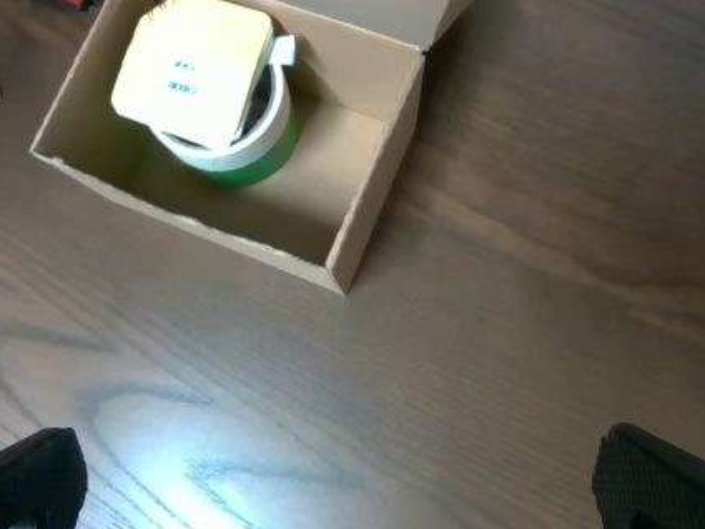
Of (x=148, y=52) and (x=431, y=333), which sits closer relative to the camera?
(x=148, y=52)

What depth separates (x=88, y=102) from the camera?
0.326 m

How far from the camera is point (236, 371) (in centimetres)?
37.2

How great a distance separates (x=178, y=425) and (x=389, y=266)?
18.3 cm

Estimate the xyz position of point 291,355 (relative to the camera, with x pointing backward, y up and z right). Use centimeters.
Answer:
(-37.2, -6.3, -4.2)

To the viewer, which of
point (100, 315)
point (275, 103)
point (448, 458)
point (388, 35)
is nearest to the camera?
point (388, 35)

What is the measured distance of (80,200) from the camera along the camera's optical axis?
15.88 inches

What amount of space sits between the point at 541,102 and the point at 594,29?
71mm

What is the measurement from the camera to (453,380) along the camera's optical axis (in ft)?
1.188

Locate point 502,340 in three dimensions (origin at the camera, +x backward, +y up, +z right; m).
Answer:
(-0.364, -0.051, 0.101)

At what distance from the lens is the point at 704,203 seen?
37.3 centimetres

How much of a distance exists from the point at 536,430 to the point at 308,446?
0.491ft

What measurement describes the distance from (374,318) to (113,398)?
0.193 m

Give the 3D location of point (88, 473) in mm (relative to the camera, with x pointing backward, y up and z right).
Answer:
(-366, -145, -183)

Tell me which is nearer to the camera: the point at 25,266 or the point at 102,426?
the point at 102,426

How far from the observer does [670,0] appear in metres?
0.404

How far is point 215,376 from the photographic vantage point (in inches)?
14.67

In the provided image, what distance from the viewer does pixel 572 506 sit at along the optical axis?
13.48 inches

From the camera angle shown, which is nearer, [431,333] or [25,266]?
[431,333]

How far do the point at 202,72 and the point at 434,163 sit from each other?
0.172m

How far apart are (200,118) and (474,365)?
0.233 m

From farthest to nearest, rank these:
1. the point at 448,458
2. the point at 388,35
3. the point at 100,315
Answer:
1. the point at 100,315
2. the point at 448,458
3. the point at 388,35

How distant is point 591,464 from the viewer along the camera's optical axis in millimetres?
346
